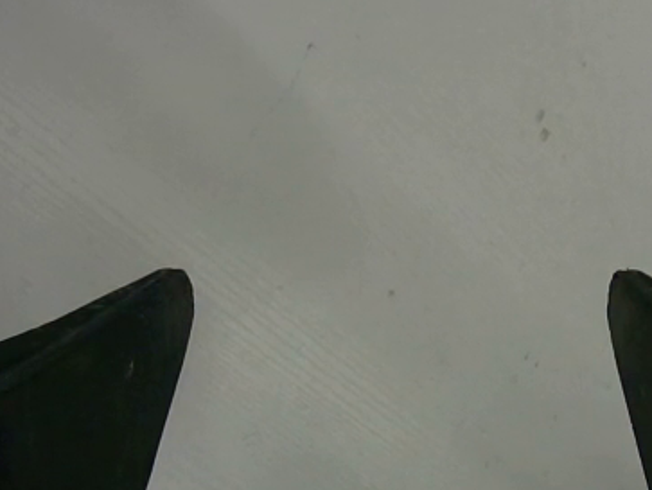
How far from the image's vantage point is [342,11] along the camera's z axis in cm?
34.4

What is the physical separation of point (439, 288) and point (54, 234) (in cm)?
17.4

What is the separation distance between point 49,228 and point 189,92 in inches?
3.16

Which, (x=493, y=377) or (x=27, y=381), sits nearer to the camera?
(x=27, y=381)

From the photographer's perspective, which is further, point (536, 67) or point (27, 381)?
point (536, 67)

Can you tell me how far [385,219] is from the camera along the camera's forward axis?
34.3 centimetres

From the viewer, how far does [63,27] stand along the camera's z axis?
297 mm

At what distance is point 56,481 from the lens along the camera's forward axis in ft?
0.346

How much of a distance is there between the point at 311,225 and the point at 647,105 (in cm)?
24.1

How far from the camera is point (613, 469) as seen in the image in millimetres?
382

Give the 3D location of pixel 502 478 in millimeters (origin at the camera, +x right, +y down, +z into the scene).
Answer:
(90, 119, 354)

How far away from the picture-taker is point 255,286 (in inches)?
12.46

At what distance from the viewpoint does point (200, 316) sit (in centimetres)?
30.7

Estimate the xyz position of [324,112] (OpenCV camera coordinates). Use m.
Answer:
(0.000, -0.064, 0.336)

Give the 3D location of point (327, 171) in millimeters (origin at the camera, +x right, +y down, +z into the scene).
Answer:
(1, -35, 334)

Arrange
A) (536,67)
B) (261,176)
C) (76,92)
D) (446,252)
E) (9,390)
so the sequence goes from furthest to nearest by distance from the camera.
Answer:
(536,67) → (446,252) → (261,176) → (76,92) → (9,390)

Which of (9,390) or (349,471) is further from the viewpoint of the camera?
(349,471)

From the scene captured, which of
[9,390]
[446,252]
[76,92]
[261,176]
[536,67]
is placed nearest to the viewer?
[9,390]

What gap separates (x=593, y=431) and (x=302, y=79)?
0.810 ft

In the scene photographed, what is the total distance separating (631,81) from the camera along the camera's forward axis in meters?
0.414

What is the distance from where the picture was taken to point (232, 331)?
0.311 meters

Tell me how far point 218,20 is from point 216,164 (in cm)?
6.6

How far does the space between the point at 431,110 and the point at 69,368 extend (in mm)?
281
